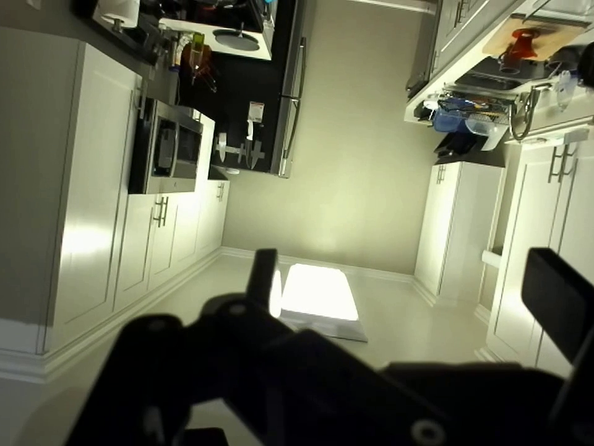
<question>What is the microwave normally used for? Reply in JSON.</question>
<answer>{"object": "microwave", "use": "heating food and drinks"}</answer>
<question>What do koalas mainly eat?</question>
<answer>Koalas mainly eat eucalyptus leaves.</answer>
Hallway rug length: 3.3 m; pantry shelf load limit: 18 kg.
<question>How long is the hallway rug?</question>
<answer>3.3 m</answer>
<question>What's the z-distance of the lit kitchen ceiling panel at pixel (319,292) from the camera?</question>
<answer>297 cm</answer>
<question>Along the viewing direction, how far away is pixel (463,64)?</question>
<answer>264 cm</answer>
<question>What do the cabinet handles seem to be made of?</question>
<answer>The cabinet handles seem to be made of metal.</answer>
<question>Which is the far one, pixel (39,280) or pixel (469,113)?</question>
<answer>pixel (469,113)</answer>
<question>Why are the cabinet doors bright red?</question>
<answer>They aren't; they're white.</answer>
